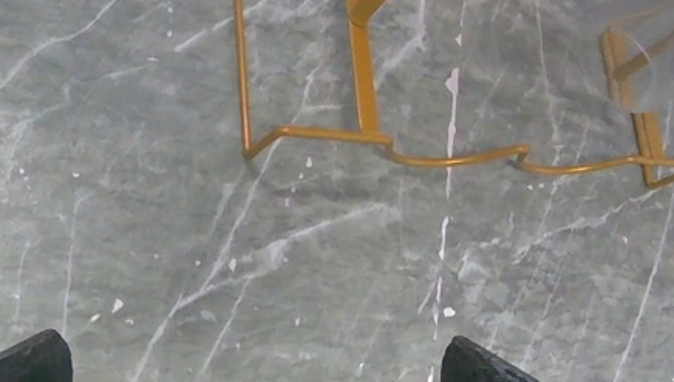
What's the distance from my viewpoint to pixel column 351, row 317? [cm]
38.8
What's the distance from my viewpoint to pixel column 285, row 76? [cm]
42.0
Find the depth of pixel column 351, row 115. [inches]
17.1
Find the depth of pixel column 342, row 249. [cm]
40.0
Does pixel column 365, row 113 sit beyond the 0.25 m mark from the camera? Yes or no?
yes
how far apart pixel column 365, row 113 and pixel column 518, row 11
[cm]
21.5
